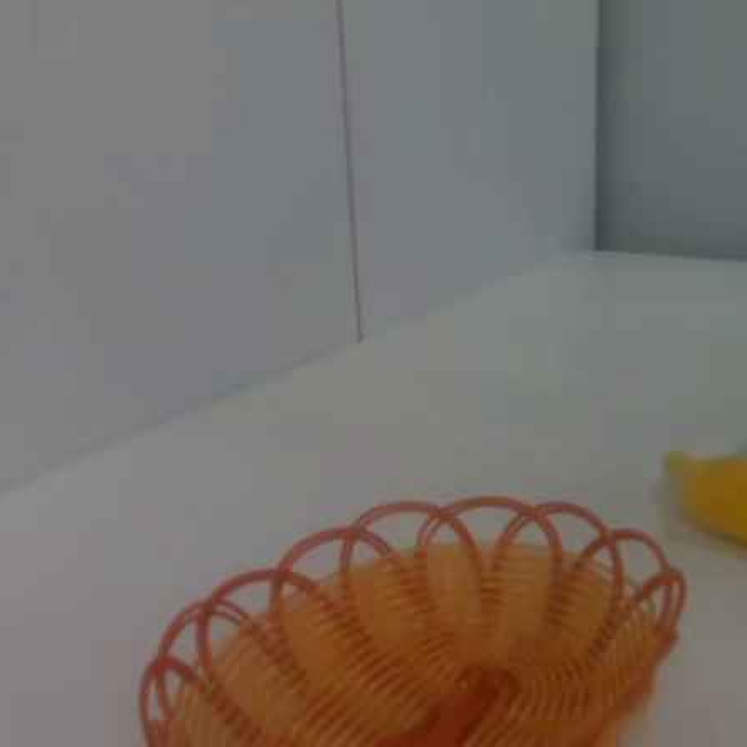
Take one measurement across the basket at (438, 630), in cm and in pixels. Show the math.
Real span ≈ 14.3 cm
Opposite edges: (172, 621), (678, 621)
Apparent span = 678 - 172 = 506 px
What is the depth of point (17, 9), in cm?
47.7
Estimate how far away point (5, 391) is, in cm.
50.6
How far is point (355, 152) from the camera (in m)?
0.683
